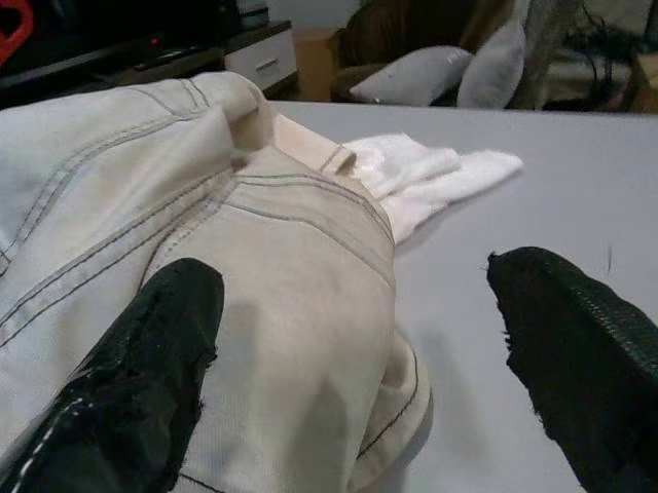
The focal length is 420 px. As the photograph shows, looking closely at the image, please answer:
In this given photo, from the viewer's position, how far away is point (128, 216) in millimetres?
141

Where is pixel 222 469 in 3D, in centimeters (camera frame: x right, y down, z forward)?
(-2.6, 5.6, 10.1)

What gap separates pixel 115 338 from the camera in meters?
0.07

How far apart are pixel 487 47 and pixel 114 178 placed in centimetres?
111.5

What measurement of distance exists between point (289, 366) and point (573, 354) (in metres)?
0.07

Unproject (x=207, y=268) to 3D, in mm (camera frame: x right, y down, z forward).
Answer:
(-28, 7, 96)

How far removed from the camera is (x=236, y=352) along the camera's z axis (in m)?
0.12

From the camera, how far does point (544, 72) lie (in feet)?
3.33

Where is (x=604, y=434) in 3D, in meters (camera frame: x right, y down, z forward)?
(0.044, 0.031, 0.065)

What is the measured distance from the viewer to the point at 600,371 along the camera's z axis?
0.216 feet

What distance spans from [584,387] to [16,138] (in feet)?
0.67

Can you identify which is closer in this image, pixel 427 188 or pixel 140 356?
pixel 140 356

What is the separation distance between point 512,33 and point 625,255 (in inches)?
37.34

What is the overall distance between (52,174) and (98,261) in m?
0.05

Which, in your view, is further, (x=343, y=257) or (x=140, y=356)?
(x=343, y=257)

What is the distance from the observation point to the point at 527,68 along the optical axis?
101.0 centimetres

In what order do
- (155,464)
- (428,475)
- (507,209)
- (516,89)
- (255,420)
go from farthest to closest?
(516,89), (507,209), (428,475), (255,420), (155,464)

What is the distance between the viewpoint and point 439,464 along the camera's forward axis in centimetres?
16.0

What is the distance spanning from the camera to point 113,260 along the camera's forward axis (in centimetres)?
13.2

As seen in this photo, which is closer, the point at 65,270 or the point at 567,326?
the point at 567,326

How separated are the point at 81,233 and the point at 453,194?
251mm

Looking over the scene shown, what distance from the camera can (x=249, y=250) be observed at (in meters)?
0.14

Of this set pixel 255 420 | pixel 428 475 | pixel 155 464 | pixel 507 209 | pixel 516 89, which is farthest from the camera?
pixel 516 89
